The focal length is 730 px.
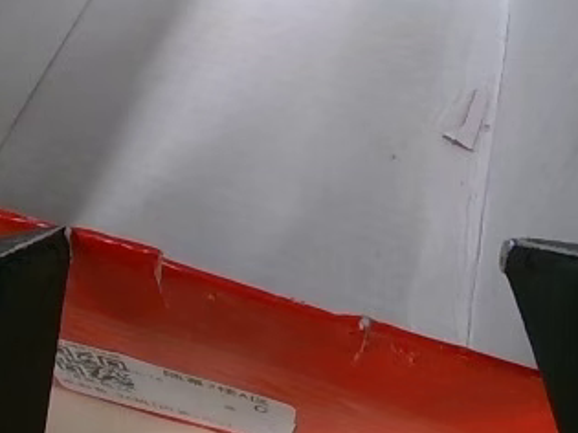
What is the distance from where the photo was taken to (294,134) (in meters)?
0.241

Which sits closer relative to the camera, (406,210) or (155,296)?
(155,296)

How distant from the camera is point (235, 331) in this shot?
4.19 inches

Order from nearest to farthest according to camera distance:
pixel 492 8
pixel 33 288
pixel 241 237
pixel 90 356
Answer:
1. pixel 33 288
2. pixel 90 356
3. pixel 241 237
4. pixel 492 8

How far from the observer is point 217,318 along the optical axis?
10.4 cm

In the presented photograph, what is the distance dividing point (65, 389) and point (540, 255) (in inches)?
4.58

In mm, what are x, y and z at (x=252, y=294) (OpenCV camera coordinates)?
(-5, 10, 97)

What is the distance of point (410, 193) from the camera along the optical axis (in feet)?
0.767

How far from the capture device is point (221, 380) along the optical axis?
129 mm

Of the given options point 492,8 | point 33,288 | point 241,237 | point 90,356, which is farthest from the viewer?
point 492,8

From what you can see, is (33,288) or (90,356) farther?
(90,356)

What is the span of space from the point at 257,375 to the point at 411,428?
0.088ft

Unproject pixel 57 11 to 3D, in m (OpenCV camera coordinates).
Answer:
(-0.076, -0.067, 0.233)

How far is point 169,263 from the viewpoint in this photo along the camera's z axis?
0.319 feet

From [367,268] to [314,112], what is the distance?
62 mm

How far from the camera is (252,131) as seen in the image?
0.783 feet

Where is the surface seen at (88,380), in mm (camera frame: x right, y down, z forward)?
(-43, 36, 154)

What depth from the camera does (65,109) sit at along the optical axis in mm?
231

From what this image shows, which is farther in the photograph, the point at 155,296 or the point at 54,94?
the point at 54,94

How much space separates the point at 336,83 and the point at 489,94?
2.21 inches

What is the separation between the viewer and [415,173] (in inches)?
9.40

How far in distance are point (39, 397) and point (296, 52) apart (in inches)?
7.89

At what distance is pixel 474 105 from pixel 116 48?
128 millimetres
